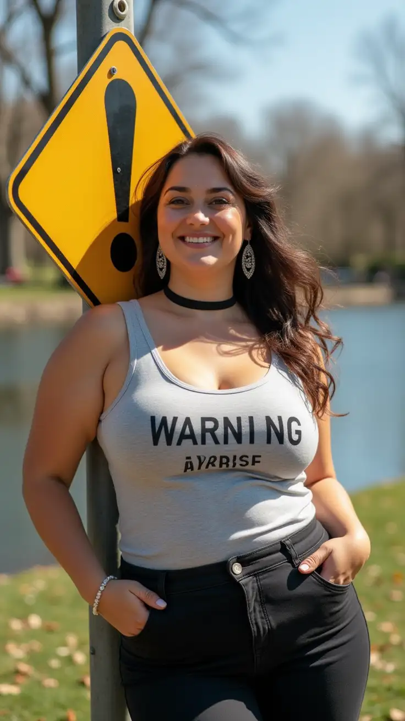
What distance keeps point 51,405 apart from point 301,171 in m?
63.4

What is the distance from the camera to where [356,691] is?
2293 millimetres

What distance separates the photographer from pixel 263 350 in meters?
2.47

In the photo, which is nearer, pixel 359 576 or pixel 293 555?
pixel 293 555

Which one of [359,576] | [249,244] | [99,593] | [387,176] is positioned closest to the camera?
[99,593]

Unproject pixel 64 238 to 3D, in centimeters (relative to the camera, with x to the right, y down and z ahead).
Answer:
(-39, -35, 238)

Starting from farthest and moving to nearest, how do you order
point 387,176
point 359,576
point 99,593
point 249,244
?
point 387,176 > point 359,576 > point 249,244 > point 99,593

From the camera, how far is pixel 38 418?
2.21 metres

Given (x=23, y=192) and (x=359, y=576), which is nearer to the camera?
(x=23, y=192)

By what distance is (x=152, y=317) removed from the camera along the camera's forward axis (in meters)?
2.38

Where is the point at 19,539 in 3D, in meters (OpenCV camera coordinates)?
(-1.51, 1.48, 6.88)

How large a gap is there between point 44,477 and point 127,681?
0.58m

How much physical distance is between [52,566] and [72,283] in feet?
14.2

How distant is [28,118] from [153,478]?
160 ft

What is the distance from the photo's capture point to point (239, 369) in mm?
2350

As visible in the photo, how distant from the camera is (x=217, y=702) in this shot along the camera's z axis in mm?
2045

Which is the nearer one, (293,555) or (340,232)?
(293,555)

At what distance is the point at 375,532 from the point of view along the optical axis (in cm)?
665

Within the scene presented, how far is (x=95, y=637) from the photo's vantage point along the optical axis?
2.44m

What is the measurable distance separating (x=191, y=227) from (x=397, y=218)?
61.2 m

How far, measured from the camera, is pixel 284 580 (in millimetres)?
2203

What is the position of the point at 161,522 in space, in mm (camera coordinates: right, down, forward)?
(-106, 421, 2164)

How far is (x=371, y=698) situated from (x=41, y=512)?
95.9 inches
